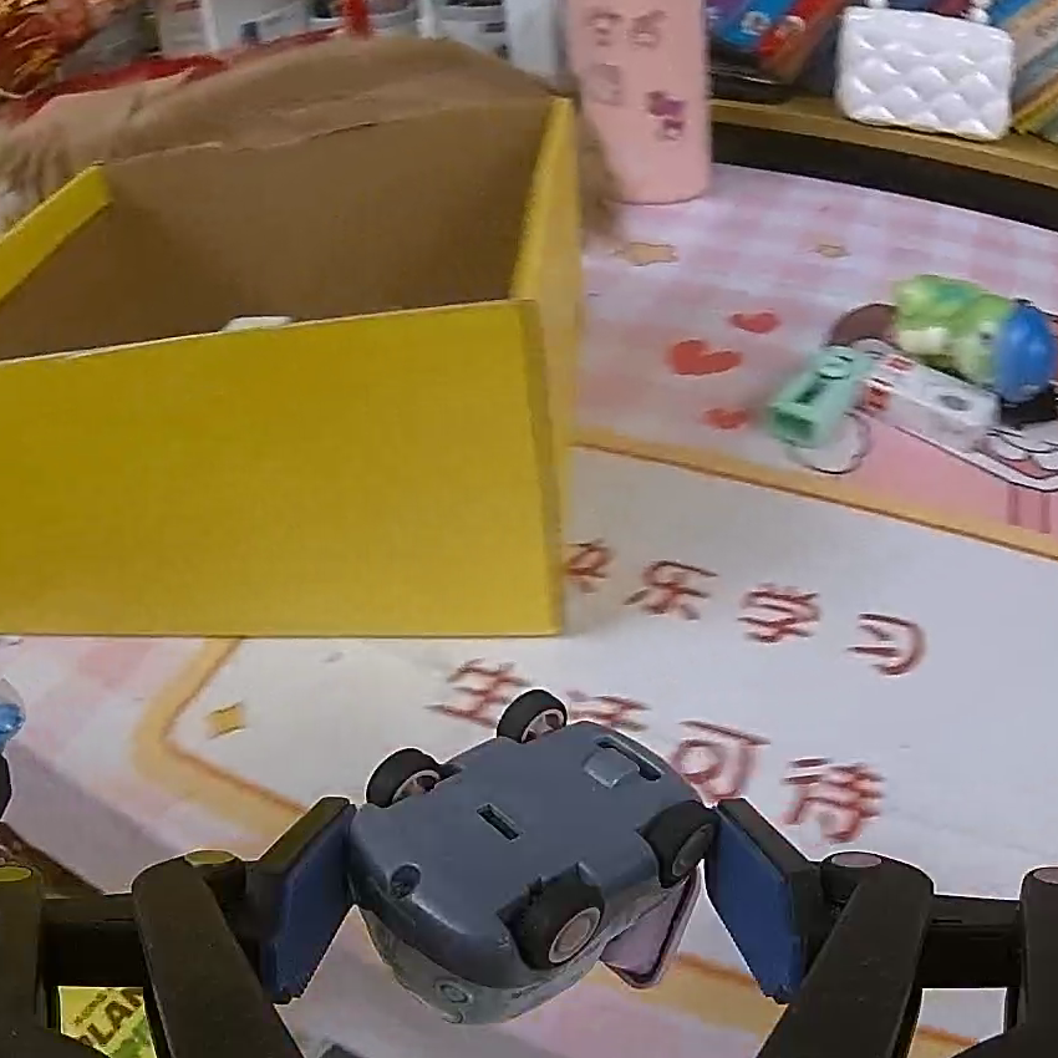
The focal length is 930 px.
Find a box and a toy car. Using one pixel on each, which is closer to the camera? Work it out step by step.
Box: at (87, 456), depth ≈ 25.3 cm
Toy car: at (523, 860), depth ≈ 11.9 cm
Compare the depths: 11.9 < 25.3
Closer: toy car
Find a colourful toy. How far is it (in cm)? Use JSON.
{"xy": [972, 332], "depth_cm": 34.2}
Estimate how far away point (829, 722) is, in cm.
26.3
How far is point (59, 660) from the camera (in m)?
0.308
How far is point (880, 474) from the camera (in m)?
0.342
